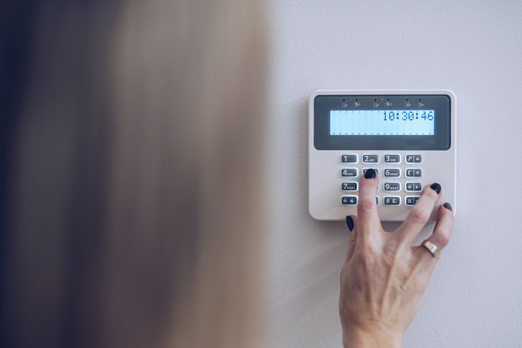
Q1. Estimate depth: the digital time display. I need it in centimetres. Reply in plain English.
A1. That's 35.8 cm.

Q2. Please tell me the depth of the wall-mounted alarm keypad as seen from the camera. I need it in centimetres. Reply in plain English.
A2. I'd say 35.6 cm.

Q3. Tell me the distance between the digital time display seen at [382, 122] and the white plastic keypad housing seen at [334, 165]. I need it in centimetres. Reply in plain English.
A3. roughly 6.1 cm

